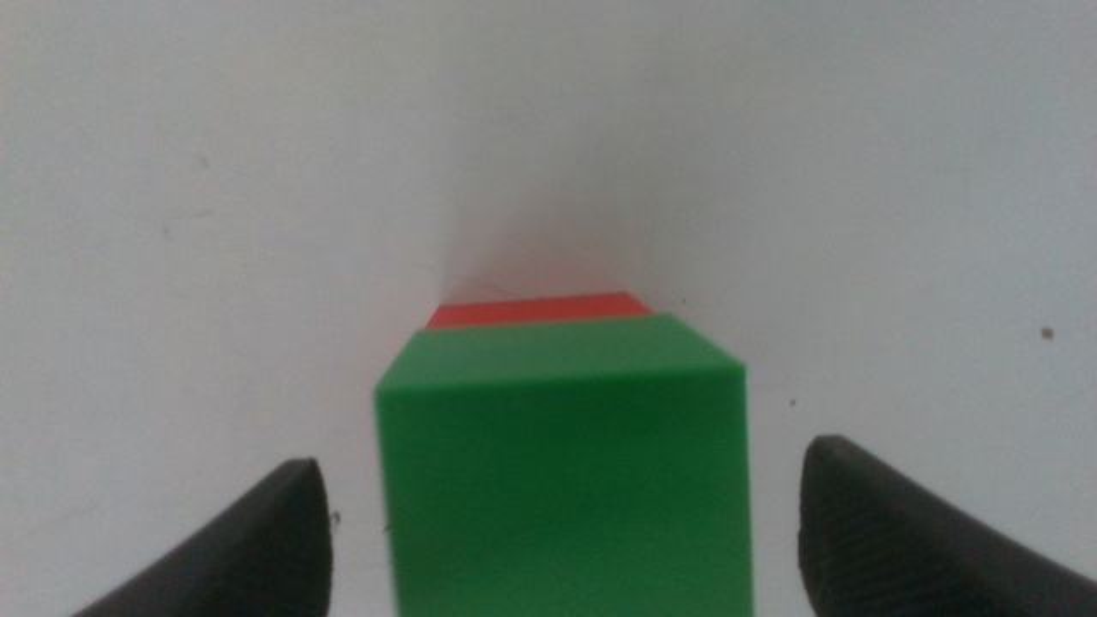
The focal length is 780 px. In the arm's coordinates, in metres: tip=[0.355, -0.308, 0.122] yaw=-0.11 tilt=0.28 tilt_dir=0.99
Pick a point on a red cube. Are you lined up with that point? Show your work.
Red cube: pixel (535, 309)
Where the gripper would land: (573, 510)
Gap right in the image ≈ 0.002 m
Gap up in the image ≈ 0.023 m
Image right, in the arm's axes = (cos(yaw), sin(yaw)) = (cos(-0.11), sin(-0.11)) = (0.994, -0.110)
Image up, in the arm's axes = (-sin(yaw), cos(yaw)) = (0.110, 0.994)
Move = gap right * image right + gap up * image up = 0.002 * (0.994, -0.110) + 0.023 * (0.110, 0.994) = (0.005, 0.023) m
New position = tip + move = (0.355, -0.308) + (0.005, 0.023) = (0.360, -0.285) m
Distance to move = sqrt(0.005^2 + 0.023^2) = 0.024 m
Lined up (within 0.02 m)? 0.024 >= 0.02, so no
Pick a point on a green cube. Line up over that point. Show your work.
Green cube: pixel (566, 463)
Where the gripper would land: (573, 510)
Gap right in the image ≈ -0.001 m
Gap up in the image ≈ 0.008 m
Image right, in the arm's axes = (cos(yaw), sin(yaw)) = (cos(-0.11), sin(-0.11)) = (0.994, -0.110)
Image up, in the arm's axes = (-sin(yaw), cos(yaw)) = (0.110, 0.994)
Move = gap right * image right + gap up * image up = -0.001 * (0.994, -0.110) + 0.008 * (0.110, 0.994) = (0.000, 0.008) m
New position = tip + move = (0.355, -0.308) + (0.000, 0.008) = (0.355, -0.300) m
Distance to move = sqrt(0.000^2 + 0.008^2) = 0.008 m
Lined up before the move (within 0.02 m)? 0.008 < 0.02, so yes
